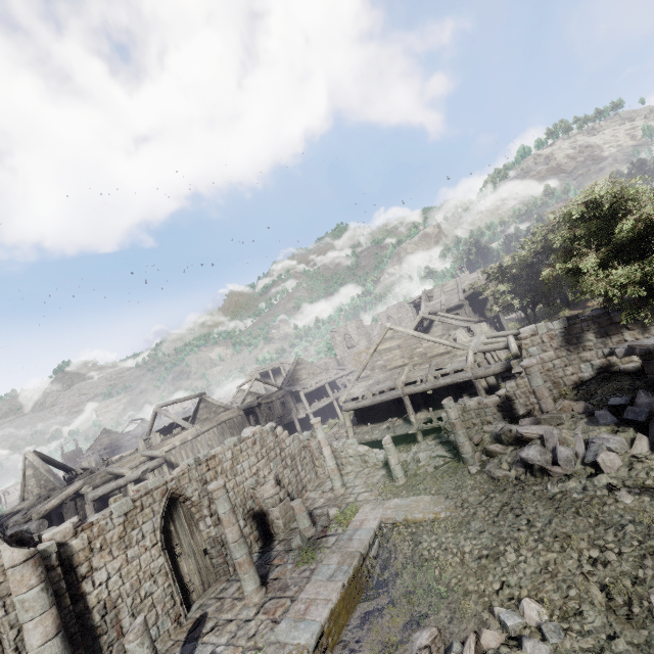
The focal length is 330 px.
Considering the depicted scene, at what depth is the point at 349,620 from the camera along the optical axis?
9.02m

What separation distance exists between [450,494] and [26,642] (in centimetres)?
1294

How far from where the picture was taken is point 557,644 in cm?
646

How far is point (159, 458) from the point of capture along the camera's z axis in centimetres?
2228

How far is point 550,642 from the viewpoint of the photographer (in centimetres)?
647

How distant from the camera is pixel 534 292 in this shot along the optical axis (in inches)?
1113

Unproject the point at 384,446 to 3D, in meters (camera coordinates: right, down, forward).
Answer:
(2.77, 5.71, 15.67)

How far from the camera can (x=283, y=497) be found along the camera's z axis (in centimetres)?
1574

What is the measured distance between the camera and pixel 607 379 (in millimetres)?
13258

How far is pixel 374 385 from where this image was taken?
72.1 feet

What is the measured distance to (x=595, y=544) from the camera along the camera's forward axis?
774 cm

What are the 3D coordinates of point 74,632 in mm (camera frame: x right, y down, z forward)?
(-6731, 8118, 8703)

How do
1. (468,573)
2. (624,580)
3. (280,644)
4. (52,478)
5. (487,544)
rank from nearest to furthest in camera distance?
(624,580), (280,644), (468,573), (487,544), (52,478)

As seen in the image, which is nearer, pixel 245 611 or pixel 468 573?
pixel 468 573

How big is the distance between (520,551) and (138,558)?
38.1ft

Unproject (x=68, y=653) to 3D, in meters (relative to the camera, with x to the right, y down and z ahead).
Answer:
(-6.56, 8.30, 8.31)

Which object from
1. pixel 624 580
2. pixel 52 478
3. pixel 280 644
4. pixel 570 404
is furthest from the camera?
pixel 52 478

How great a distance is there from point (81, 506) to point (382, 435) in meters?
18.9

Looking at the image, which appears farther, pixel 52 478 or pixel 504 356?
pixel 504 356

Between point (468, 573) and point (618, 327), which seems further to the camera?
point (618, 327)

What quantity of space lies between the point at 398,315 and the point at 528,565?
69235 mm

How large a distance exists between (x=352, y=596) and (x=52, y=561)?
330 inches

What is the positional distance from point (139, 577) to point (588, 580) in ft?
41.1
